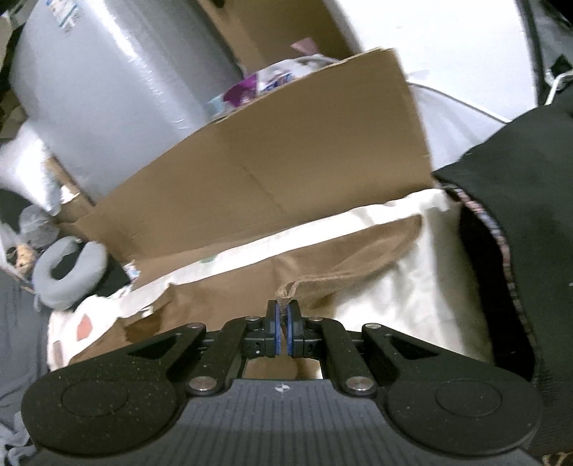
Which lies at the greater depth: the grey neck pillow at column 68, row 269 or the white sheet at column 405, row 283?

the grey neck pillow

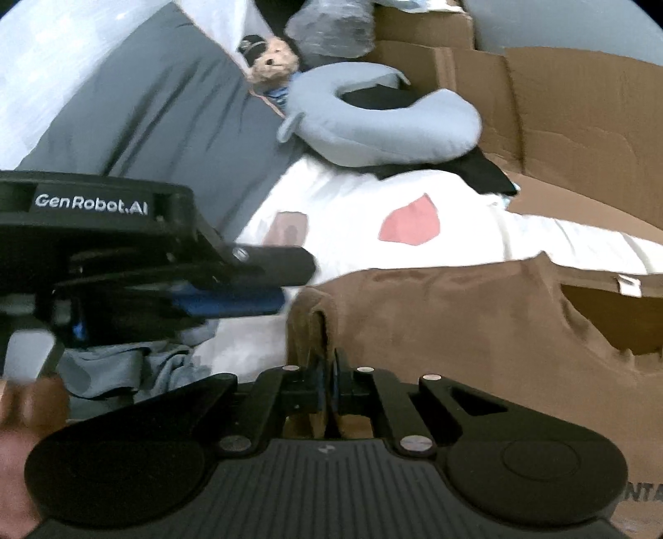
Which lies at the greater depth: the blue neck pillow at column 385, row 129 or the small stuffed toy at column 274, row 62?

the small stuffed toy

